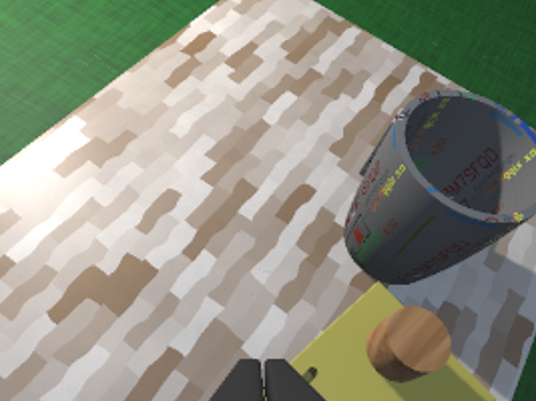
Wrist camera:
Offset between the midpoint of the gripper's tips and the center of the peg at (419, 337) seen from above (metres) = 0.077
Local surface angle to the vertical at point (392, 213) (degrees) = 3
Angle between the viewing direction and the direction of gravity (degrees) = 35
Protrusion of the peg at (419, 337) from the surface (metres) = 0.023
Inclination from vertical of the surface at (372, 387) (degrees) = 90
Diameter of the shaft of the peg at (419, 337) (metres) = 0.028
